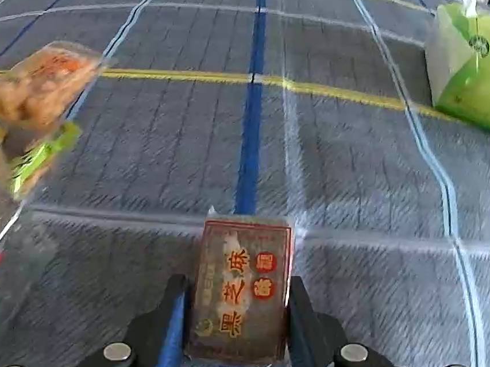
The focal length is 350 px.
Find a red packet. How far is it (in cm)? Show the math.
Pixel: (245, 259)
Endpoints: (196, 286), (287, 295)
Size in pixels = sqrt((287 - 196)^2 + (295 - 286)^2) = 91 px
Real size ≈ 2.8 cm
Depth = focal length * real size / size in pixels = 350 * 2.8 / 91 = 10.8 cm
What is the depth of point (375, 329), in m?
0.119
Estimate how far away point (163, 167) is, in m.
0.165
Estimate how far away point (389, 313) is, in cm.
12.3
